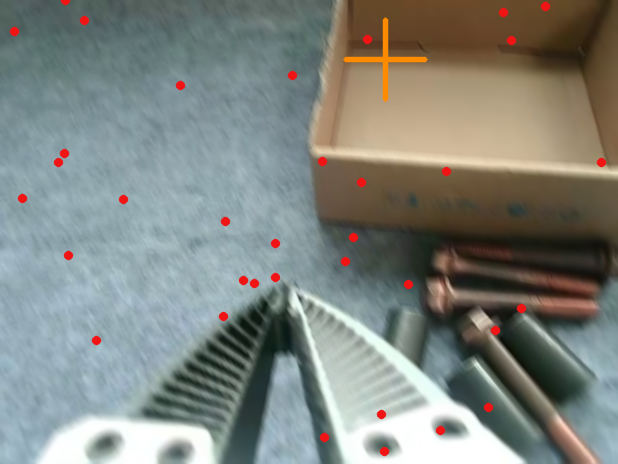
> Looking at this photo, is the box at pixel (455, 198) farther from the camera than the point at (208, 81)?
No
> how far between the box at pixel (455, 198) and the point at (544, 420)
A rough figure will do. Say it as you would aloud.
Nine centimetres
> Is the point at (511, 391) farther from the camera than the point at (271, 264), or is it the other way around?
The point at (271, 264)
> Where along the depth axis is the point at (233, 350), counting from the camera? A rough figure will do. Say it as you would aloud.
Eleven centimetres
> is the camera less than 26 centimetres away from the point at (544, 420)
Yes
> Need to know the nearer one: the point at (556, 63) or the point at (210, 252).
The point at (210, 252)
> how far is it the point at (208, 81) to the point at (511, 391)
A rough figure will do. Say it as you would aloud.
Twenty-five centimetres
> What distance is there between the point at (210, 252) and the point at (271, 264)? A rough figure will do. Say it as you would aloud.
Three centimetres
